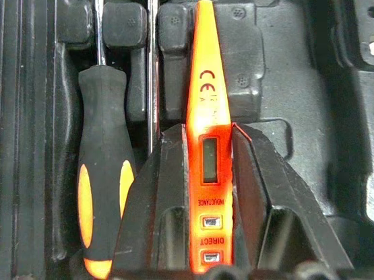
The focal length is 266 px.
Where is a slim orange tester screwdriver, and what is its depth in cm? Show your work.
Pixel: (208, 58)
Opposite edges: (186, 115), (229, 114)
Apparent size = sqrt((229 - 186)**2 + (115 - 114)**2) = 43 px
Real size ~ 1.6 cm
Depth = focal length * real size / apparent size = 266 * 1.6 / 43 = 9.9 cm
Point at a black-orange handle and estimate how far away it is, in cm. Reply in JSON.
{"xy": [104, 179], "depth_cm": 9.6}
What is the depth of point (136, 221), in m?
0.059
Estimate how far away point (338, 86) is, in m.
0.114
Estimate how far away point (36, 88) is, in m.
0.098
